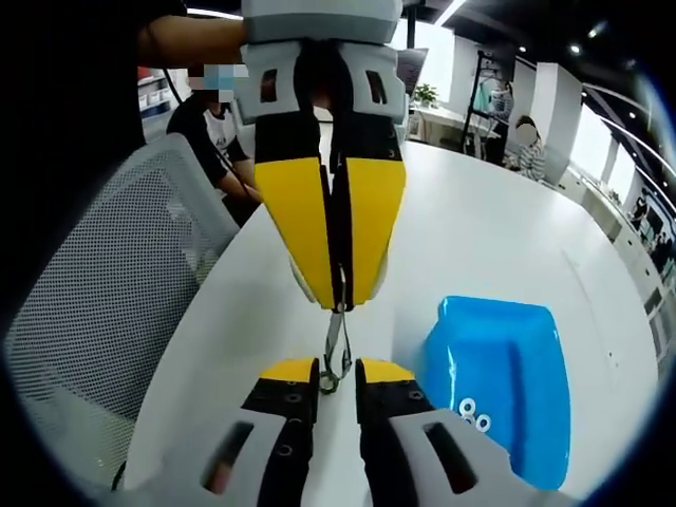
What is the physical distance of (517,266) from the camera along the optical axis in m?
0.24

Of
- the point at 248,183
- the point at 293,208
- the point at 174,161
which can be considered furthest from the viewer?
the point at 248,183

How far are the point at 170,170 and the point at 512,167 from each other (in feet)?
8.07

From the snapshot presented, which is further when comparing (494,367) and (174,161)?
(174,161)

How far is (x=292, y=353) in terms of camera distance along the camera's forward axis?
16.4 centimetres

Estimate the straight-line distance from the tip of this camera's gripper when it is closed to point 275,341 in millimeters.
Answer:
73

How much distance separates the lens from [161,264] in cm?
18.4

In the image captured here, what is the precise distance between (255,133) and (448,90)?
169.69 inches

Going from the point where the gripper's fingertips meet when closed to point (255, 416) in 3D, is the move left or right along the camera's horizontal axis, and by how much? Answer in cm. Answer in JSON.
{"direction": "left", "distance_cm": 2.9}

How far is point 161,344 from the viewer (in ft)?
0.56

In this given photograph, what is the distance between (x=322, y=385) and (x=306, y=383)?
8.1cm

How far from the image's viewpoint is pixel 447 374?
11.0 centimetres

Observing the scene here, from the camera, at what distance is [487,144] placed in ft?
5.63

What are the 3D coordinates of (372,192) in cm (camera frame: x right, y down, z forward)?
(1.0, -2.0, 6.6)

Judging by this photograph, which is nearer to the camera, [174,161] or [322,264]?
[322,264]

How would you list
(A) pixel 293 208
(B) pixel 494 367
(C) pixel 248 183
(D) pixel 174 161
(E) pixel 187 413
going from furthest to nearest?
(C) pixel 248 183 → (D) pixel 174 161 → (B) pixel 494 367 → (E) pixel 187 413 → (A) pixel 293 208

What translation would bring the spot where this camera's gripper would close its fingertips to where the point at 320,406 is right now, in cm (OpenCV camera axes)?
(-1.7, 4.4, 0.9)

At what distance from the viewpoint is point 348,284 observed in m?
0.07

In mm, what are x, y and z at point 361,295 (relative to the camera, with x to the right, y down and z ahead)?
(7, 11, 66)

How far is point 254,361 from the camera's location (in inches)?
6.12

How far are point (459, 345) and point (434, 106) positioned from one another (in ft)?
10.59

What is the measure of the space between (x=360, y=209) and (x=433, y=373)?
0.13 m

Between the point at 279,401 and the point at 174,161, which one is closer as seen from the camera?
the point at 279,401

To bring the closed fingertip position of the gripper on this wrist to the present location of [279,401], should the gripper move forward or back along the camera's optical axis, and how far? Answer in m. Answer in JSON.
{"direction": "back", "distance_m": 0.061}

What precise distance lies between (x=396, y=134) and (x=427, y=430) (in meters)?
0.10

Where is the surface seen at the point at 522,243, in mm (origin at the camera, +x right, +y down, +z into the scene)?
(306, -25, 281)

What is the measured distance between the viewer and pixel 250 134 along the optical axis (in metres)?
0.07
